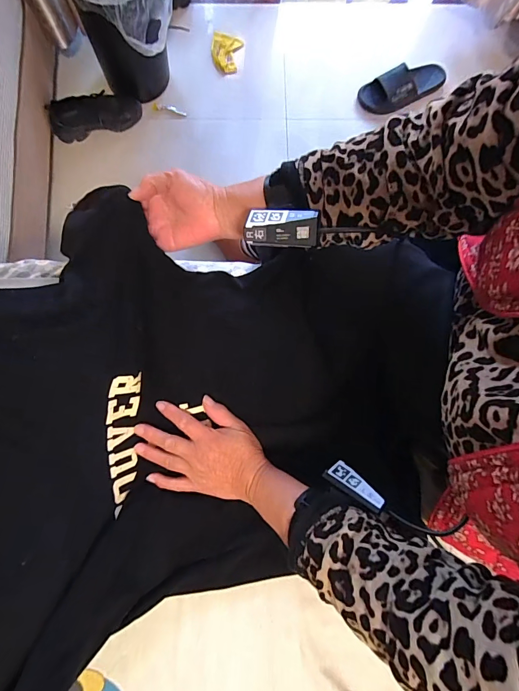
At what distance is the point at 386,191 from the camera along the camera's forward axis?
0.310 m

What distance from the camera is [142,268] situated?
41.0 centimetres

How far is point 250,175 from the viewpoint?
1.212m

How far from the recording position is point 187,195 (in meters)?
0.379

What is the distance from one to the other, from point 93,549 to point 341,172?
1.433 ft

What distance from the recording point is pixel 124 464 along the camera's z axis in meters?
0.407

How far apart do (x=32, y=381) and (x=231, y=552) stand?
0.289m

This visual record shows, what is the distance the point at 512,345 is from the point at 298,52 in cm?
154.9

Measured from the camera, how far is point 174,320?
44.1cm

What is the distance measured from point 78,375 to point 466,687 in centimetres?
37.5

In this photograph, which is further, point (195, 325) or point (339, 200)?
point (195, 325)

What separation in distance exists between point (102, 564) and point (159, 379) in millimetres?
200

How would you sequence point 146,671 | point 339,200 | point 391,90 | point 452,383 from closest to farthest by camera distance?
point 452,383 < point 339,200 < point 146,671 < point 391,90

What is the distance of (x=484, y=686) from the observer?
0.216m

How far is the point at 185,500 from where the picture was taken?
42.2 centimetres

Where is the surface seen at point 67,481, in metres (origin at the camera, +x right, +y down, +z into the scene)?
(-0.197, 0.137, 0.346)

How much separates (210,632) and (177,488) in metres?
0.164

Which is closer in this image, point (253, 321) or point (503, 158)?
point (503, 158)

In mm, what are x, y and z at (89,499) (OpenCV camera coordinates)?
(-182, 161, 362)

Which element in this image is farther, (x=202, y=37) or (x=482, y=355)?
(x=202, y=37)

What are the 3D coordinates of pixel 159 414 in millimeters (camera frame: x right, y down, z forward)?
(-128, 85, 435)

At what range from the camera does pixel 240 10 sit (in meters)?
1.095

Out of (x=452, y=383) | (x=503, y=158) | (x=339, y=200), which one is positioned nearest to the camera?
(x=503, y=158)
